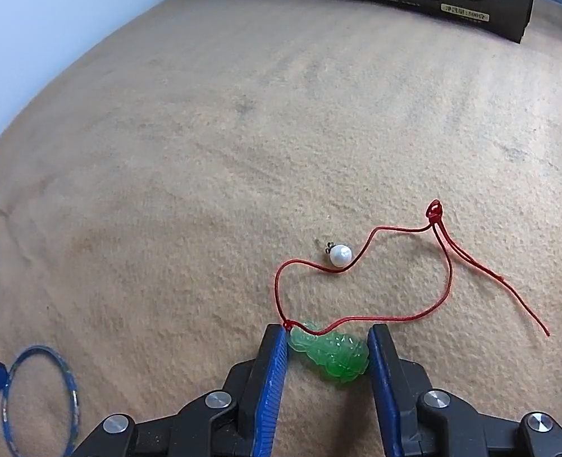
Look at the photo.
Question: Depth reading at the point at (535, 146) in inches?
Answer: I'd estimate 6.0 inches.

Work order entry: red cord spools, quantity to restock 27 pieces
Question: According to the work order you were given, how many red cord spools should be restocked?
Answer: 27 pieces

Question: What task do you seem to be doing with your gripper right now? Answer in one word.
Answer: Grasping

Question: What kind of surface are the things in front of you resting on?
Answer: A tan, brownish surface

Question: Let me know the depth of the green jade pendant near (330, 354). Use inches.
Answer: Maybe 4.5 inches.

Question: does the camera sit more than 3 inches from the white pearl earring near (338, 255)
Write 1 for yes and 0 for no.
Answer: 1

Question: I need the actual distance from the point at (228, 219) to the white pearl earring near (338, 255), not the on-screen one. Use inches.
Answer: I get 2.3 inches.

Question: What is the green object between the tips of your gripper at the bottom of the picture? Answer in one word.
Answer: Pendant

